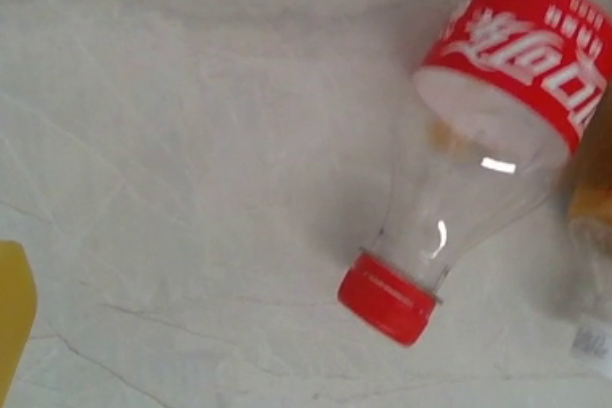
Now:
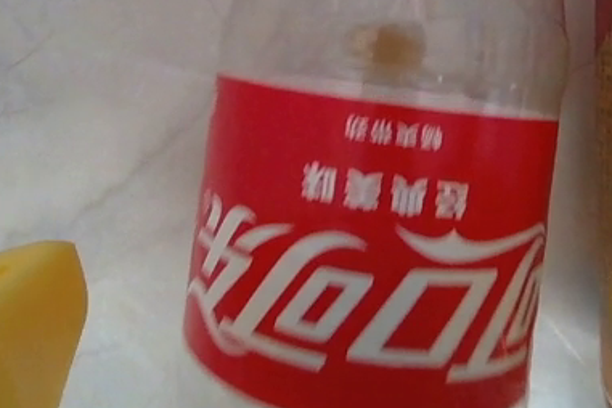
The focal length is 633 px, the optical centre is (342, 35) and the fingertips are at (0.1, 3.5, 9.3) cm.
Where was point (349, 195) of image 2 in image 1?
[564, 24]
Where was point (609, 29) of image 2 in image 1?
out of view
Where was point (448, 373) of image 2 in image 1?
[570, 114]
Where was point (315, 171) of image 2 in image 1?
[553, 10]
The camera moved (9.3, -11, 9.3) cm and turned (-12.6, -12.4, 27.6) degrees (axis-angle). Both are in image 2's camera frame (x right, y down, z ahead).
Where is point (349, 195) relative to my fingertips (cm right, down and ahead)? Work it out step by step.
Same point in image 1: (564, 24)
Lens distortion: small
With the camera's turn undone = (564, 24) rotated by (12.6, 12.4, -27.6) degrees = (671, -278)
Disparity in y = -278 - 195 = -473 px
Pixels from centre = -278 - 35 = -313 px
Depth = (focal length × move down - pixels from centre × move ahead) / disparity = (633 × (-11) - (-313) × 9.3) / (-473) = (-6963 - (-2910.9)) / (-473) = -4052.1 / (-473) = 8.6 cm
Right of the camera = (x - centre x) × depth / focal length = (349 - 342) × 8.6 / 633 = 0.1 cm
Down from the camera = (y - centre y) × depth / focal length = (195 - 35) × 8.6 / 633 = 2.2 cm
Offset = (right, down, depth) - fingertips = (0.1, 2.2, 8.6) - (0.1, 3.5, 9.3) = (0.0, -1.3, -0.7) cm
Between the fingers? maybe
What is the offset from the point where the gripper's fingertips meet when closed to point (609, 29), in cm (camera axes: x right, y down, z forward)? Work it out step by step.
Same point in image 1: out of view, so can't triangulate
Depth by eye ≈ 12.3 cm
Right of the camera = (x - centre x) × depth / focal length = (609 - 342) × 12.3 / 633 = 5.2 cm
Down from the camera = (y - centre y) × depth / focal length = (29 - 35) × 12.3 / 633 = -0.1 cm
Offset = (right, down, depth) - fingertips = (5.2, -0.1, 12.3) - (0.1, 3.5, 9.3) = (5.1, -3.6, 3.0) cm
Between the fingers? no
